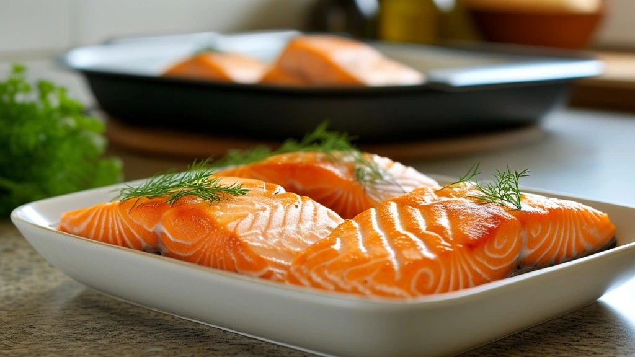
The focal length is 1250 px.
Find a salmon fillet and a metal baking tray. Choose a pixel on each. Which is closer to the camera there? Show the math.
Salmon fillet: pixel (447, 244), depth ~ 48.4 cm
Metal baking tray: pixel (353, 110), depth ~ 77.8 cm
Compare the depths: 48.4 < 77.8
Closer: salmon fillet
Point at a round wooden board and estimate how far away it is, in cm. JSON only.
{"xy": [220, 144], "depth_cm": 82.5}
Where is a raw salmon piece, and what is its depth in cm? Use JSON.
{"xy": [213, 229], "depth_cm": 50.0}
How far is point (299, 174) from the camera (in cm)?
57.3
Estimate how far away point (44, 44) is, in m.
0.992
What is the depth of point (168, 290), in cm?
49.6
